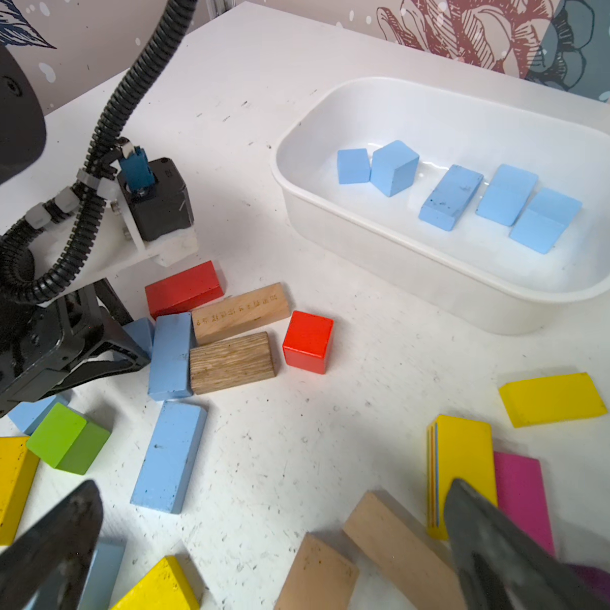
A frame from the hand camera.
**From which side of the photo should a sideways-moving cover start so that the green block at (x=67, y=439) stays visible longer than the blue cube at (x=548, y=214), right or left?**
right

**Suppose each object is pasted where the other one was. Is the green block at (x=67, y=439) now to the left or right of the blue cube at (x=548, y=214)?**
right

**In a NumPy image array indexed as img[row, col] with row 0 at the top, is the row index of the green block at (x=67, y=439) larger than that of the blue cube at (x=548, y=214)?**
yes

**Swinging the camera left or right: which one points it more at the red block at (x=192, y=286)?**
left

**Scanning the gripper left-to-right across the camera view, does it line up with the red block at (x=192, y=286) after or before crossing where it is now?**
before

